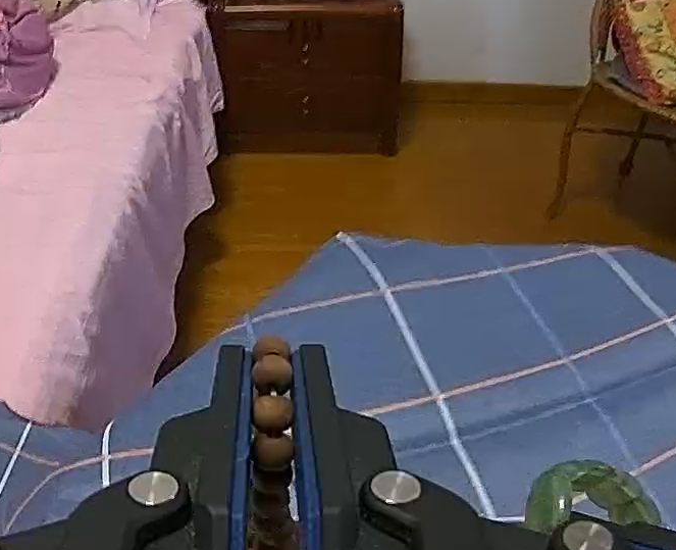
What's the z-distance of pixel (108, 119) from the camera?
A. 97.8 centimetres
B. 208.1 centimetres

A. 97.8 centimetres

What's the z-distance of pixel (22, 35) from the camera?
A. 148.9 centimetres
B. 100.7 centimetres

B. 100.7 centimetres

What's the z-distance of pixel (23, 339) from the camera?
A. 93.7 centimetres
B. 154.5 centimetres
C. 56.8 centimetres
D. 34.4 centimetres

C. 56.8 centimetres

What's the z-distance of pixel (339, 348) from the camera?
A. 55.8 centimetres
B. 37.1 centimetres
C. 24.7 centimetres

B. 37.1 centimetres

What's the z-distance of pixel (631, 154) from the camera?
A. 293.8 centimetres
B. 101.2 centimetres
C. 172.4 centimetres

C. 172.4 centimetres

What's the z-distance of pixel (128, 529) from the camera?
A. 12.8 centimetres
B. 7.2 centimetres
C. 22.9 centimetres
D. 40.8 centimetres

B. 7.2 centimetres

